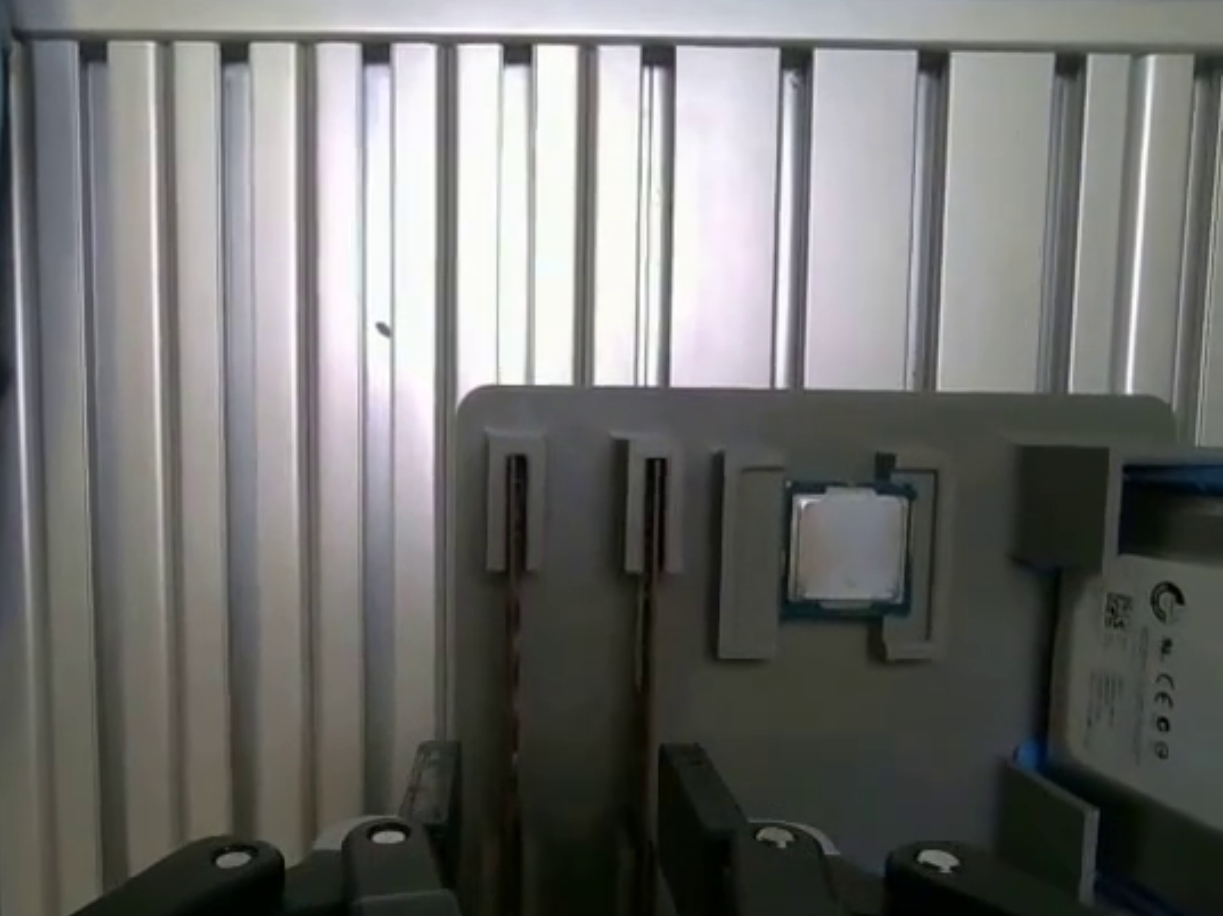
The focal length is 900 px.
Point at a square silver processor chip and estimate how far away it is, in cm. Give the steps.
Pixel: (850, 529)
Edges: (846, 609), (849, 486)
Size in the image = √((849 − 846)² + (609 − 486)²) = 123 px
Physical size ≈ 3.4 cm
Distance from the camera = focal length × physical size ÷ size in the image = 900 × 3.4 ÷ 123 = 24.9 cm
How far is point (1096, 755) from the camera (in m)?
0.24
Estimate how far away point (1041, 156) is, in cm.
25.5
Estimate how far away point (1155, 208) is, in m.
0.26
